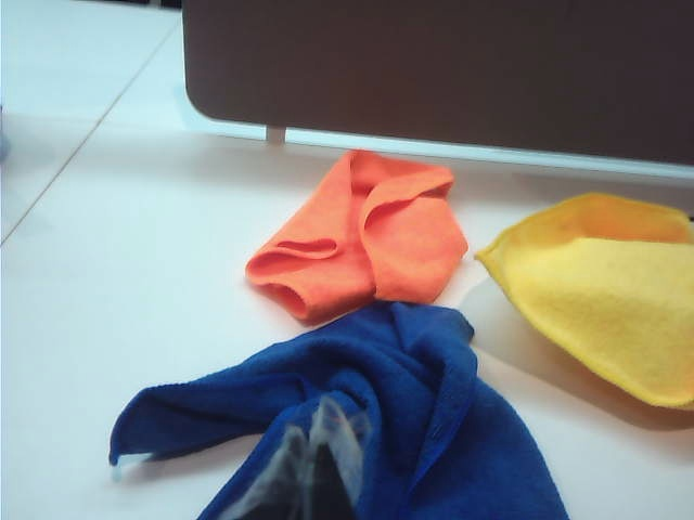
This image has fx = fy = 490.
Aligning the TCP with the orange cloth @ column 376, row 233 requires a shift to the right.
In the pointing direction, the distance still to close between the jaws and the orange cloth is 0.311 metres.
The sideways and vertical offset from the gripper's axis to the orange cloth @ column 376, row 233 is 0.024 metres to the right and 0.101 metres down.
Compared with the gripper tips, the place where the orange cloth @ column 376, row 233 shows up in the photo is higher.
